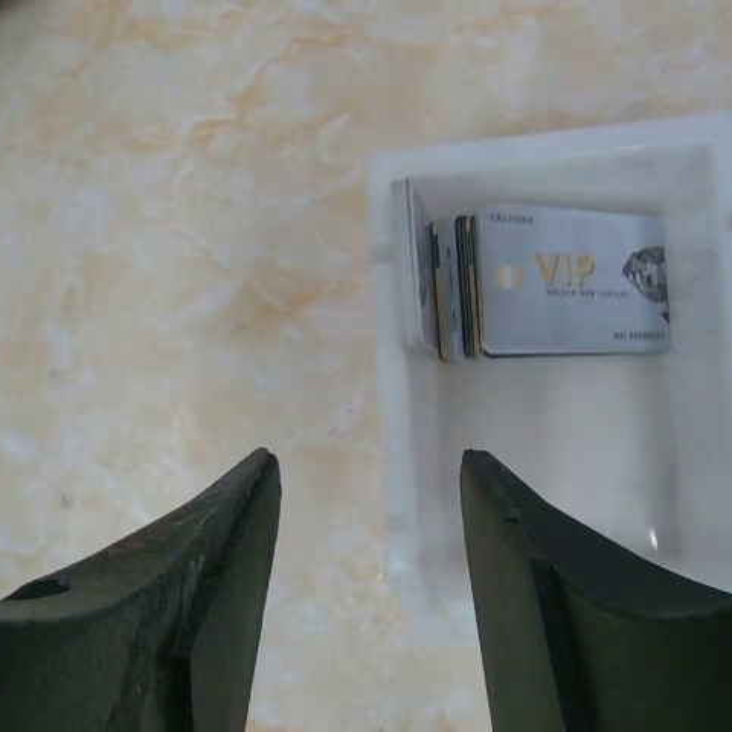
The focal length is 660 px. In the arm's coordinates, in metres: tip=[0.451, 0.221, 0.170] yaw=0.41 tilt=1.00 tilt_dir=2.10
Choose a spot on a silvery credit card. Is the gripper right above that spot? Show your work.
Silvery credit card: at (571, 263)
Going straight down, the gripper lands at: (437, 455)
Gap right in the image ≈ 0.055 m
Gap up in the image ≈ 0.074 m
Image right, in the arm's axes = (cos(yaw), sin(yaw)) = (cos(0.41), sin(0.41)) = (0.917, 0.399)
Image up, in the arm's axes = (-sin(yaw), cos(yaw)) = (-0.399, 0.917)
Move = gap right * image right + gap up * image up = 0.055 * (0.917, 0.399) + 0.074 * (-0.399, 0.917) = (0.021, 0.090) m
New position = tip + move = (0.451, 0.221) + (0.021, 0.090) = (0.472, 0.311) m
Distance to move = sqrt(0.021^2 + 0.090^2) = 0.092 m
Lined up (within 0.02 m)? 0.092 >= 0.02, so no
